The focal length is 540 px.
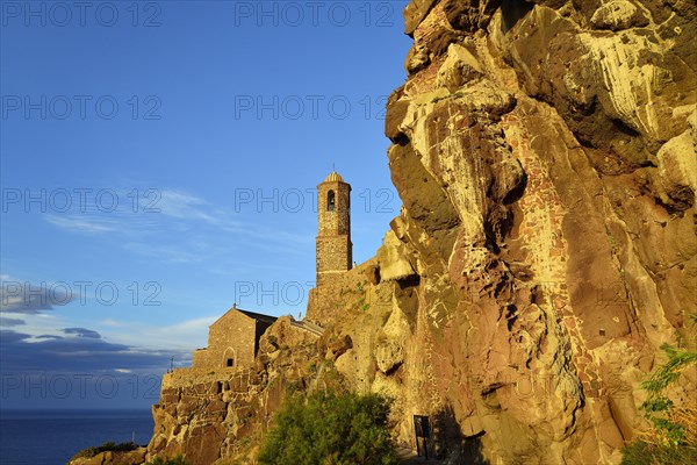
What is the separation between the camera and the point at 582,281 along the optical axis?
14.3 m

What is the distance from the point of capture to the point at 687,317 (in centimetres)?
1185

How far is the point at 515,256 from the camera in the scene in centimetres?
1545

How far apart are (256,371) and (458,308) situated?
21113 mm

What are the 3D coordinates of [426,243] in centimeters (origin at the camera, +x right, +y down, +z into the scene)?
(263, 37, 1802)

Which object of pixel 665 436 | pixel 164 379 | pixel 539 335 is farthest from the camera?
pixel 164 379

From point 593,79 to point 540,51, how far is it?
2209mm

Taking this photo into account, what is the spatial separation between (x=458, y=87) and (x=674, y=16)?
6558mm

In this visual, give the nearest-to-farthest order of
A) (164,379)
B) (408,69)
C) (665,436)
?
(665,436) → (408,69) → (164,379)

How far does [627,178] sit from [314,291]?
3276cm

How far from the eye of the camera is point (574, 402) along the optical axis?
44.0 ft

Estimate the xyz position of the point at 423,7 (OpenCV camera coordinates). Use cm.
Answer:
(270, -811, 1936)

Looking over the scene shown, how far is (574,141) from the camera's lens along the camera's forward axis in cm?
1470

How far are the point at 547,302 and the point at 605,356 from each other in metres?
1.93

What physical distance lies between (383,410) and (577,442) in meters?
5.28

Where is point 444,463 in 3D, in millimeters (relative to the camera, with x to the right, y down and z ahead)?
(2898, 6972, 16219)

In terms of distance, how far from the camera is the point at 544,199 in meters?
15.4

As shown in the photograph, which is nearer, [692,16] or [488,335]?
[692,16]

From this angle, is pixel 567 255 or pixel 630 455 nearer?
pixel 630 455

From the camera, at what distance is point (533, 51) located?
14391 millimetres

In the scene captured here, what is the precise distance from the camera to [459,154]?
1560cm

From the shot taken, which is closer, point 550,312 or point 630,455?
point 630,455

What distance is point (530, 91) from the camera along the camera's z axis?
15430mm
